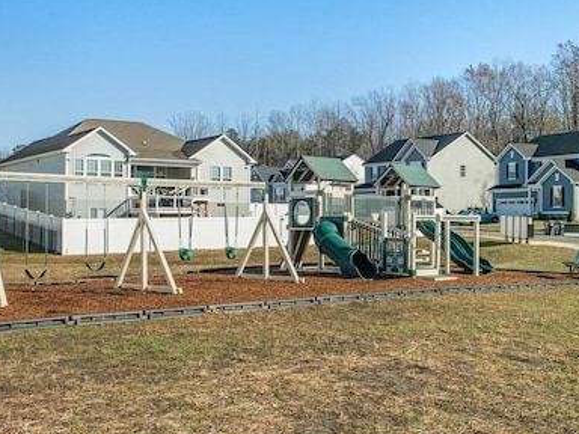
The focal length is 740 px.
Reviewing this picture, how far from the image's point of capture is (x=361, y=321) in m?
12.4

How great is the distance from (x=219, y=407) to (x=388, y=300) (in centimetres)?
894

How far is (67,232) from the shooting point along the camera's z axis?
2880 centimetres

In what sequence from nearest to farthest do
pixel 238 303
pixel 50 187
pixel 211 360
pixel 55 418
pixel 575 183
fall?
1. pixel 55 418
2. pixel 211 360
3. pixel 238 303
4. pixel 50 187
5. pixel 575 183

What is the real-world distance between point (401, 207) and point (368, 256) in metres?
1.74

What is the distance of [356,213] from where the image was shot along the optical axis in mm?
21240

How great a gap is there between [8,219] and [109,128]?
12988 millimetres

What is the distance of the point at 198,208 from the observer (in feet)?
130

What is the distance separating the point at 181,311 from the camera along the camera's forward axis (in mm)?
12941

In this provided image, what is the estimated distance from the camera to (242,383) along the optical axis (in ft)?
25.8

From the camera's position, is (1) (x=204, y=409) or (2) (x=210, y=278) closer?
(1) (x=204, y=409)

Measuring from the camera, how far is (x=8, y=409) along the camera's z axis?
6719 millimetres

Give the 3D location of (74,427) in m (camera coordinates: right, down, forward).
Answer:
(-1.81, 1.77, 6.22)

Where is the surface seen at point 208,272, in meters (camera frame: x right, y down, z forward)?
(-2.45, 1.66, 22.29)

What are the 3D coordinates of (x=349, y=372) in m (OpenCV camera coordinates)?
(0.68, 1.78, 8.50)

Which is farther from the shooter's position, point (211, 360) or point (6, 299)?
point (6, 299)

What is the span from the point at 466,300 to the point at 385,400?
28.9 feet

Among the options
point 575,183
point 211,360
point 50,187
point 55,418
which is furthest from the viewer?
point 575,183

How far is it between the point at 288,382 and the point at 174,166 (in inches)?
1466

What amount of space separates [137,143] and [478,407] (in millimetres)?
40018

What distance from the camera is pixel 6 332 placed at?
10746mm

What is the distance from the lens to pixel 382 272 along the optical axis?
20.4m

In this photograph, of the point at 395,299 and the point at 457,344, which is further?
the point at 395,299
